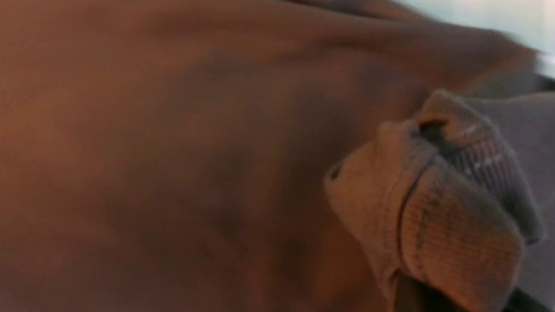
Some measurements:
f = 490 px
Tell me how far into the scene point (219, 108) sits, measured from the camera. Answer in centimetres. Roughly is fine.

It's 29 centimetres away.

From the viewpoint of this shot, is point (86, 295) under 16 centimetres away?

No

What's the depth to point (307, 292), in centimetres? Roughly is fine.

Its depth is about 28 centimetres.

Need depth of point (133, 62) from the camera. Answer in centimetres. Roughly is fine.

Roughly 30 centimetres from the viewpoint.

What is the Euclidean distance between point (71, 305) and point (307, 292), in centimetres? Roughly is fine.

About 14 centimetres, straight-line.

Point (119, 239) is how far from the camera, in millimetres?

It's 287 millimetres away.

